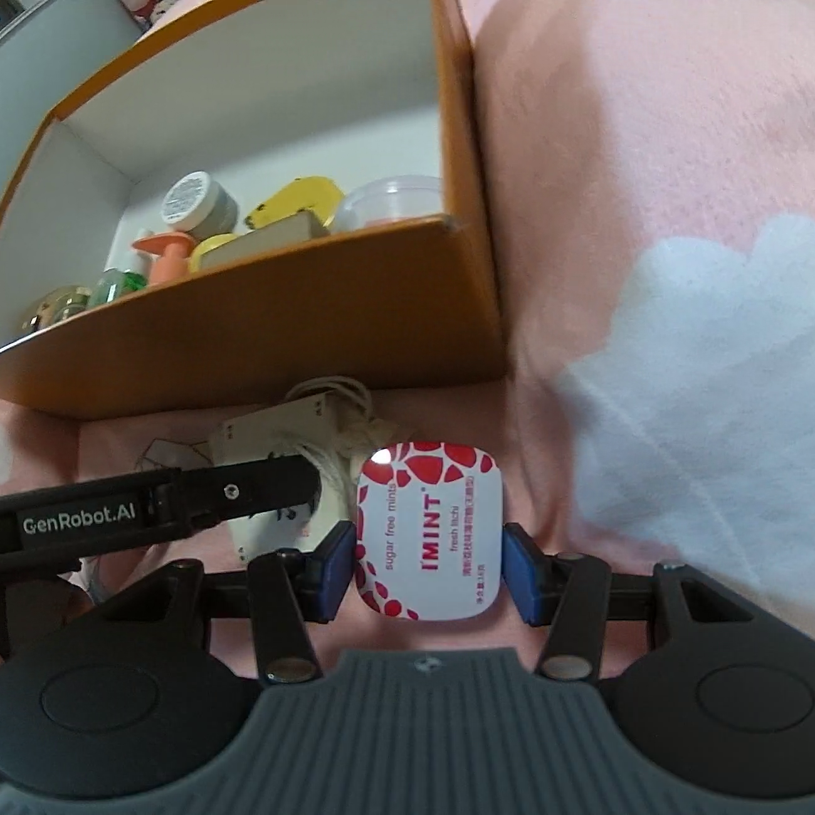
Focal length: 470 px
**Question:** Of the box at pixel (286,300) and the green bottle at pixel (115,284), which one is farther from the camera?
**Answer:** The green bottle

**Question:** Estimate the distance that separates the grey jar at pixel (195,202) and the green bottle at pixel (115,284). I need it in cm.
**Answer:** 6.8 centimetres

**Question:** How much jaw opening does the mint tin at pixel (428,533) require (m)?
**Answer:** 0.041 metres

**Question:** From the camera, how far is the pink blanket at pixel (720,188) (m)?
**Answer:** 0.077 metres

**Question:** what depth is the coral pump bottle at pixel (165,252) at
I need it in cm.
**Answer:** 23.6 centimetres

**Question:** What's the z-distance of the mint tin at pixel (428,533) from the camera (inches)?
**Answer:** 5.1 inches

